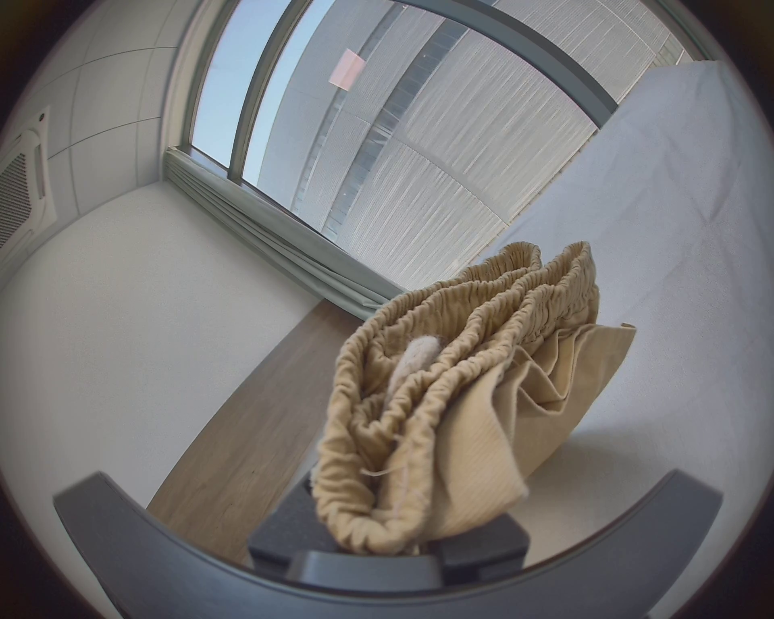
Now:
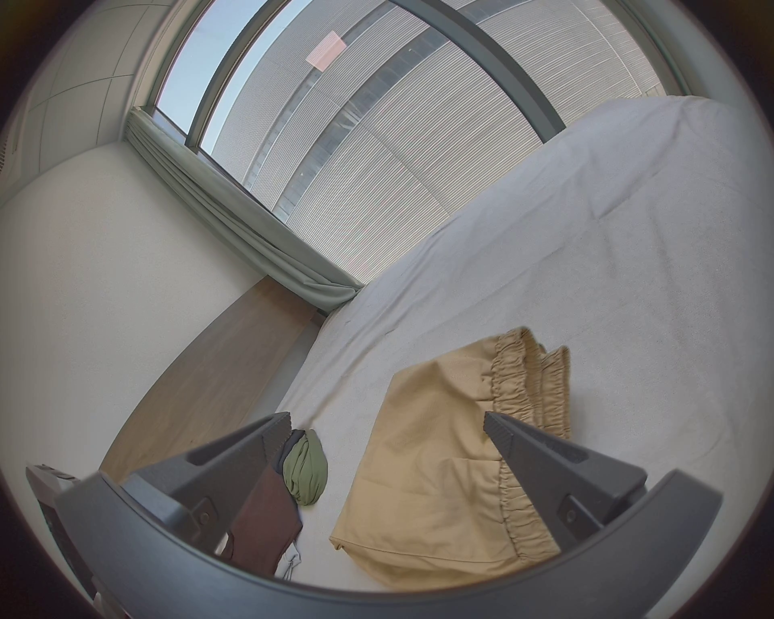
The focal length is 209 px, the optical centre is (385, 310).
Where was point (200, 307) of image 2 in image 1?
[258, 335]
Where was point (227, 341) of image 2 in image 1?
[289, 370]
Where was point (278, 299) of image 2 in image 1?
[337, 322]
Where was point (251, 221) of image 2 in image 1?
[303, 246]
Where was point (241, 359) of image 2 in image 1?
[303, 387]
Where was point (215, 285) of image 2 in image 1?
[272, 313]
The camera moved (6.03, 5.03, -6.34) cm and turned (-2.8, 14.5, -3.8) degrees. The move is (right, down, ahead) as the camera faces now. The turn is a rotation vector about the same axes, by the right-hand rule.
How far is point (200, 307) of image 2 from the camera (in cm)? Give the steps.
In image 1: (258, 335)
Lens distortion: too large to triangulate
Estimated depth ≈ 84.3 cm
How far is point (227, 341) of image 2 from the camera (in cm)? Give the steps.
In image 1: (289, 370)
Lens distortion: too large to triangulate
Estimated depth ≈ 83.5 cm
